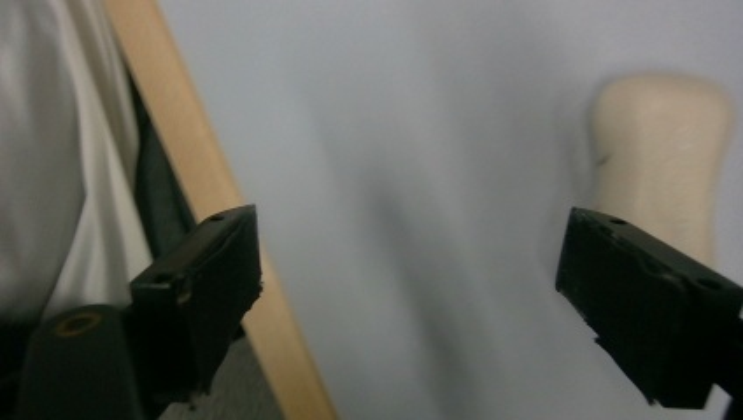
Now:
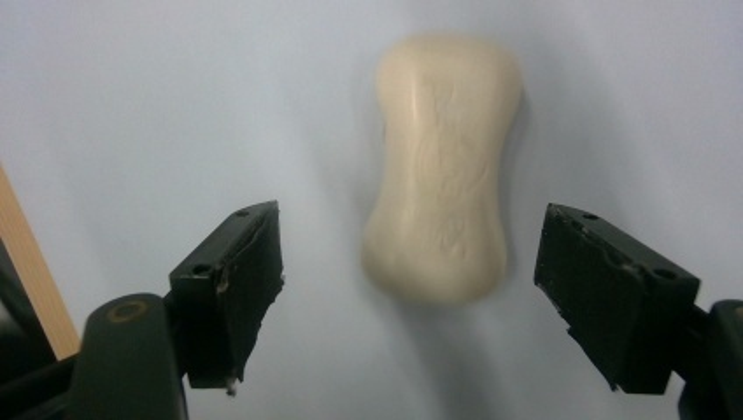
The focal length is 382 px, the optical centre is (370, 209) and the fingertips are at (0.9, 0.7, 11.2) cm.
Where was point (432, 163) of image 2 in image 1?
[664, 187]
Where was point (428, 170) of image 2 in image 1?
[660, 193]
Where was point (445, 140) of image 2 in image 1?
[677, 168]
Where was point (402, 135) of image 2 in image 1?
[633, 162]
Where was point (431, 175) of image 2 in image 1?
[663, 198]
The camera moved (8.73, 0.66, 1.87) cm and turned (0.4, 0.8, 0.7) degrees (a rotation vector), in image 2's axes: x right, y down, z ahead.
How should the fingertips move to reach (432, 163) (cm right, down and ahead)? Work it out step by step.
Match in image 1: (664, 187)
Lens distortion: small
With the camera's turn undone = (664, 187) rotated by (-0.4, -0.8, -0.7) degrees = (655, 186)
Shift in x = 655 - 432 = 223 px
Pixels from centre = 655 - 370 = 285 px
Depth = (focal length * move right - pixels from centre * move ahead) / shift = (382 * 8.73 - 285 * 1.87) / 223 = (3334.86 - 532.95) / 223 = 2801.91 / 223 = 12.6 cm
Right of the camera = (x - centre x) * depth / focal length = (432 - 370) * 12.6 / 382 = 2.0 cm
Down from the camera = (y - centre y) * depth / focal length = (163 - 209) * 12.6 / 382 = -1.5 cm
From the fingertips = (right, down, depth) - fingertips = (2.0, -1.5, 12.6) - (0.9, 0.7, 11.2) = (1.1, -2.2, 1.4) cm
Between the fingers? no
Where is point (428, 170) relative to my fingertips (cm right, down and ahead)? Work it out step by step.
Match in image 1: (660, 193)
Lens distortion: small
With the camera's turn undone = (660, 193) rotated by (-0.4, -0.8, -0.7) degrees = (651, 192)
Shift in x = 651 - 428 = 223 px
Pixels from centre = 651 - 370 = 281 px
Depth = (focal length * move right - pixels from centre * move ahead) / shift = (382 * 8.73 - 281 * 1.87) / 223 = (3334.86 - 525.47) / 223 = 2809.39 / 223 = 12.6 cm
Right of the camera = (x - centre x) * depth / focal length = (428 - 370) * 12.6 / 382 = 1.9 cm
Down from the camera = (y - centre y) * depth / focal length = (170 - 209) * 12.6 / 382 = -1.3 cm
From the fingertips = (right, down, depth) - fingertips = (1.9, -1.3, 12.6) - (0.9, 0.7, 11.2) = (1.0, -2.0, 1.4) cm
Between the fingers? no
